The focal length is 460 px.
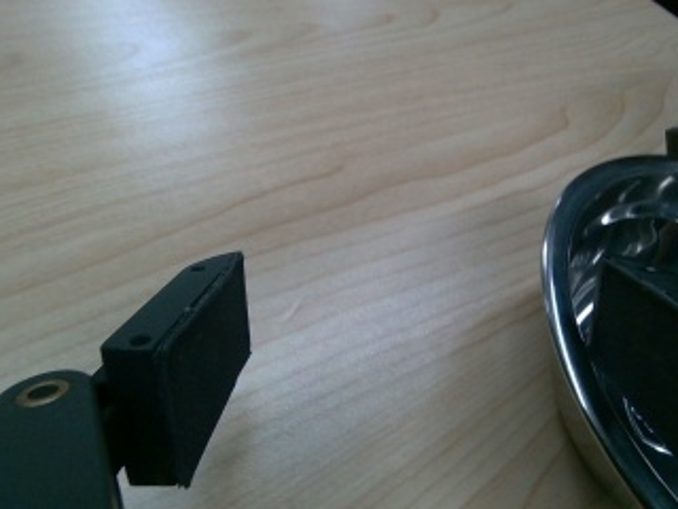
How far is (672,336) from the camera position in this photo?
6.9cm

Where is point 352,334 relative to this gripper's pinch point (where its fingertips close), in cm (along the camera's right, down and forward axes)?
(-1.5, 1.7, 3.1)

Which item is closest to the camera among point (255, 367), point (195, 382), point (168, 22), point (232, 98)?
point (195, 382)

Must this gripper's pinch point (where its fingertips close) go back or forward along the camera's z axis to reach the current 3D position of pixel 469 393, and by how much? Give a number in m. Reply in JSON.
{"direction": "forward", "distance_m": 0.026}

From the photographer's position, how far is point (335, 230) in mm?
165

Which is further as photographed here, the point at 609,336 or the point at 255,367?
the point at 255,367

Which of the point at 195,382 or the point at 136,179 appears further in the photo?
the point at 136,179

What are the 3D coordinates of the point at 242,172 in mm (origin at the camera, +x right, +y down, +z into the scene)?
(-35, -30, 173)

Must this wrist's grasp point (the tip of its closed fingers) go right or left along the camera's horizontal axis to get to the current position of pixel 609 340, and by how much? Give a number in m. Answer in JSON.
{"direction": "right", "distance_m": 0.033}

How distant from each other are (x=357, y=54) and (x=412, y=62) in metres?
0.029

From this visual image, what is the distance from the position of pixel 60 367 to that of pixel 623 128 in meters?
0.268

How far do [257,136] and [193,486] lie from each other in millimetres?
125

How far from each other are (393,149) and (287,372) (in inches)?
4.16

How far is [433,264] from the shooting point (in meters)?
0.163

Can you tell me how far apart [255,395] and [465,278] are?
0.267 feet

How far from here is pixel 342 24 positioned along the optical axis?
0.795ft

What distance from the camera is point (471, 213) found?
0.591 feet

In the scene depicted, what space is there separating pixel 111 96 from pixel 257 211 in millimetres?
77

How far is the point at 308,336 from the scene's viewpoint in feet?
0.462

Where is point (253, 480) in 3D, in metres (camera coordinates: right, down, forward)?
(-0.021, 0.056, 0.117)

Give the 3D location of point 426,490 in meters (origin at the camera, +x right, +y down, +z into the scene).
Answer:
(0.024, 0.063, 0.121)

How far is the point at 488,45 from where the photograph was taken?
0.844 feet

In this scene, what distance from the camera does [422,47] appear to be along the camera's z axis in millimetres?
243

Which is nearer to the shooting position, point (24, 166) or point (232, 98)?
point (24, 166)

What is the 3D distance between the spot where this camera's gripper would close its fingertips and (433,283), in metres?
0.048

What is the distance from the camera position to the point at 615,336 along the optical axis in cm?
8.3

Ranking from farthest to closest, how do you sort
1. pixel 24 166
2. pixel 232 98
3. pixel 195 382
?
pixel 232 98 > pixel 24 166 > pixel 195 382
